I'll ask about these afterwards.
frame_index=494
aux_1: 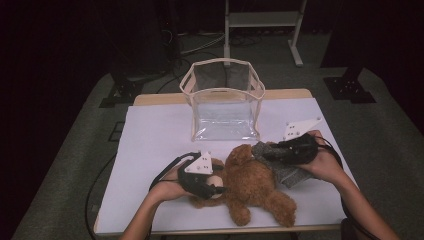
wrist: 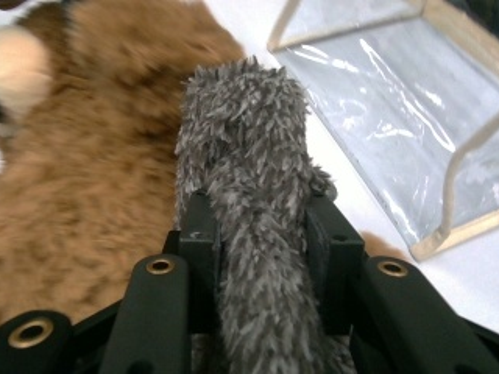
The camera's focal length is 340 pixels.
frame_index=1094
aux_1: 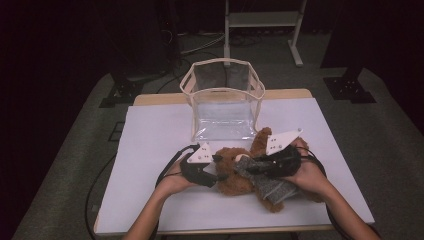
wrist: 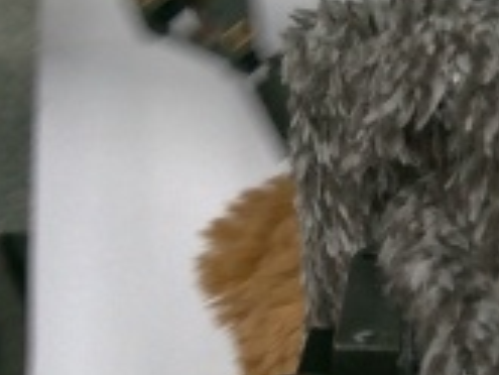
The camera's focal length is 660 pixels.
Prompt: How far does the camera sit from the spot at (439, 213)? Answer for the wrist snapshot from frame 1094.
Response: About 88 millimetres.

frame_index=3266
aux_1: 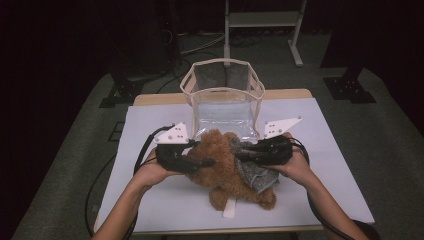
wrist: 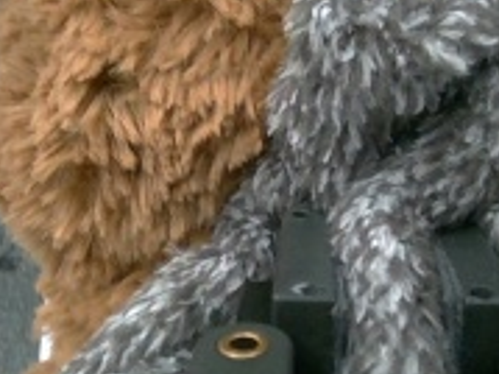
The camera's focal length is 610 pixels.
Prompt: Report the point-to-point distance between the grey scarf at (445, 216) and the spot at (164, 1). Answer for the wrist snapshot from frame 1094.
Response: About 99 millimetres.

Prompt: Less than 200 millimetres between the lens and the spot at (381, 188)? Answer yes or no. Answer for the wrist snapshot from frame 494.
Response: No.

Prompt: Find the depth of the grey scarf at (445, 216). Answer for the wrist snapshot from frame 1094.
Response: About 87 millimetres.

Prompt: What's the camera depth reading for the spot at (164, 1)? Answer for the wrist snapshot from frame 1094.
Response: About 162 millimetres.

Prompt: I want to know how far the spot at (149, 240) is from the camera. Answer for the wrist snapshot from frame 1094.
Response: About 272 millimetres.

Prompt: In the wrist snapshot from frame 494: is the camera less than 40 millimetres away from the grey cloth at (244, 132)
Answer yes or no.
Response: No.

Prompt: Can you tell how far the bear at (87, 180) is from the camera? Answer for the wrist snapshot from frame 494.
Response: About 132 millimetres.

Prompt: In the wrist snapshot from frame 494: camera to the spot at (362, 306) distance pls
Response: About 67 millimetres.

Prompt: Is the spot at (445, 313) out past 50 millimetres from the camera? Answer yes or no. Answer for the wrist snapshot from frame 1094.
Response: Yes.

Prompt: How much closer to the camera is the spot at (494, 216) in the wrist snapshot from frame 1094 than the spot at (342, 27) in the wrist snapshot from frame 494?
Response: 302 millimetres.

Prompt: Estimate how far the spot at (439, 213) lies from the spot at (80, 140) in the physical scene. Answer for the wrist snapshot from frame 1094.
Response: About 246 millimetres.

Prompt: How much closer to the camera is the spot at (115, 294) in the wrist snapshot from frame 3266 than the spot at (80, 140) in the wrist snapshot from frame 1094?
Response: 195 millimetres.

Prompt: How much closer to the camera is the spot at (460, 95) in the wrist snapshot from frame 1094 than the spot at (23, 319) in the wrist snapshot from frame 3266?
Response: 1180 millimetres.

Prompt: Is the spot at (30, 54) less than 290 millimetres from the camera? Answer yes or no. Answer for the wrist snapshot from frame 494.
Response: Yes.

